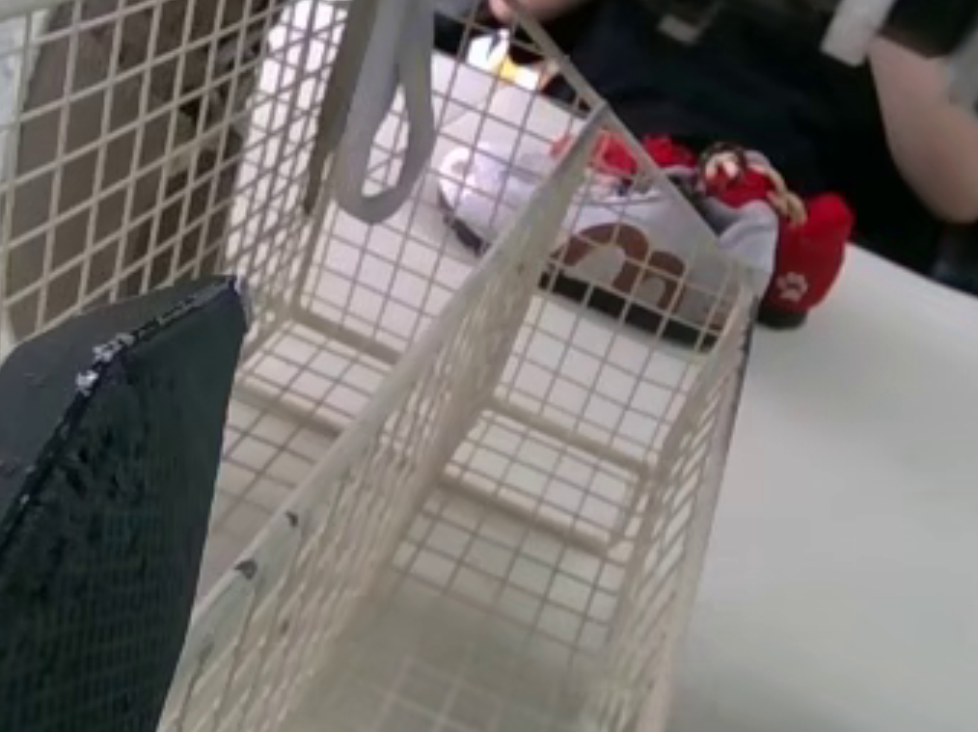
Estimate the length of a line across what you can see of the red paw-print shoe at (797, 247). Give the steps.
Actual size ≈ 8.2 cm
Edges: (758, 154), (820, 301)
Size in the image = √((820 - 758)² + (301 - 154)²) = 160 px
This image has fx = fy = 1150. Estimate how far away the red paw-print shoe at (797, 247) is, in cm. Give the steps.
Distance = focal length × actual size / size in the image = 1150 × 8.2 / 160 = 58.9 cm
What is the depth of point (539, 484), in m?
0.41
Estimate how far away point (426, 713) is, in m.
0.31
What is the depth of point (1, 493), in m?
0.06
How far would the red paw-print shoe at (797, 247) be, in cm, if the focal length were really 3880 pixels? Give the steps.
Distance = focal length × actual size / size in the image = 3880 × 8.2 / 160 = 198.8 cm
